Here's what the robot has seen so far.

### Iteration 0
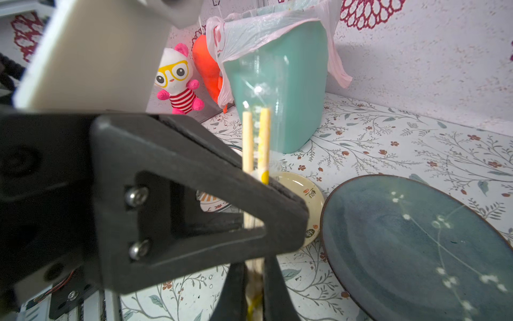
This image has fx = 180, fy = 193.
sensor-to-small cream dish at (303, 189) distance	35.1 cm

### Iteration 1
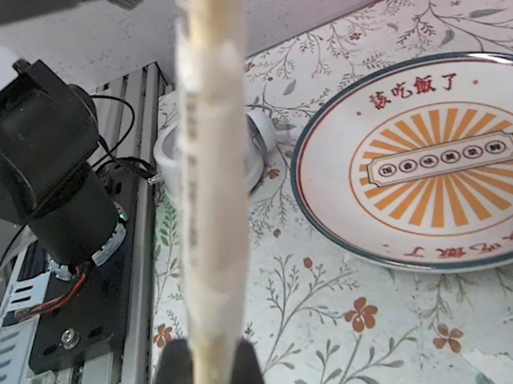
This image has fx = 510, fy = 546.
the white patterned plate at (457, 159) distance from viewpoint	36.7 cm
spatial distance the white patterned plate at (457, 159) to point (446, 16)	20.5 cm
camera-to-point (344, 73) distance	50.0 cm
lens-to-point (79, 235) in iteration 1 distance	39.7 cm
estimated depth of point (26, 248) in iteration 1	48.4 cm
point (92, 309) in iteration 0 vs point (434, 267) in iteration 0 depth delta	4.3 cm
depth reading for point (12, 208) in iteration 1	36.2 cm
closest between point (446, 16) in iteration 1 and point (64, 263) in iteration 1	point (64, 263) in iteration 1
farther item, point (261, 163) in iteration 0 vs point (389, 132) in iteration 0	point (389, 132) in iteration 0
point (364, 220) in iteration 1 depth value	35.6 cm
